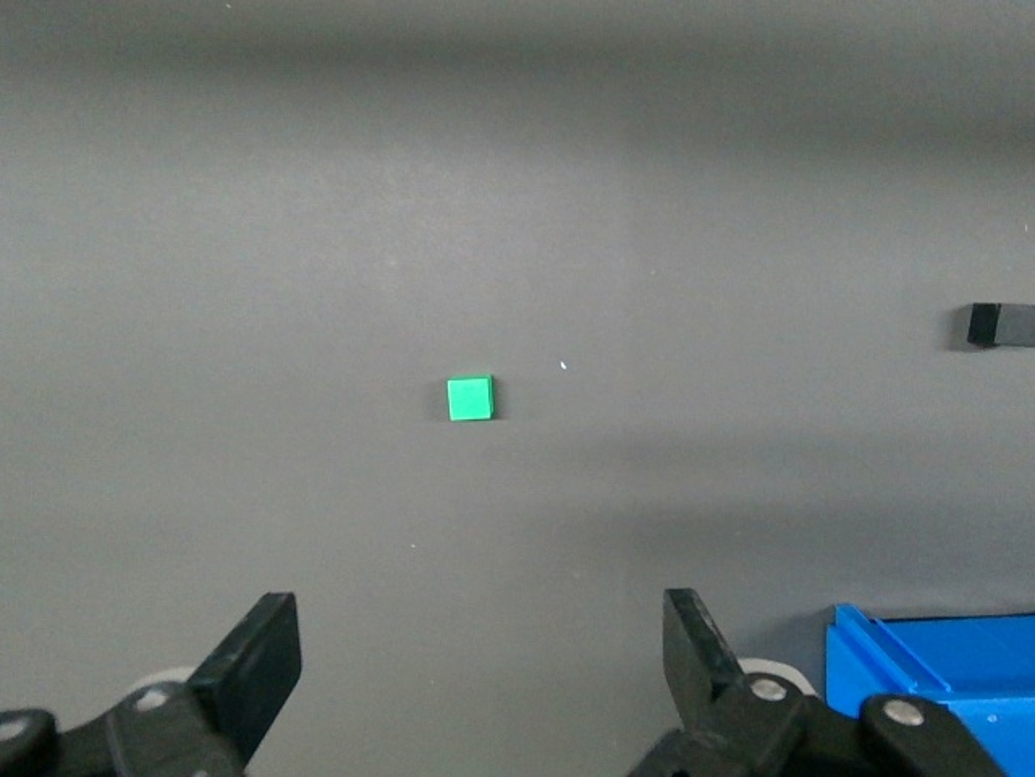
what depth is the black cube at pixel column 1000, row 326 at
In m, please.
roughly 0.538 m
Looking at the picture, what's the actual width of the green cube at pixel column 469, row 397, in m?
roughly 0.043 m
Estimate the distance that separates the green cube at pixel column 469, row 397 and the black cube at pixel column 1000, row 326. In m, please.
roughly 0.465 m
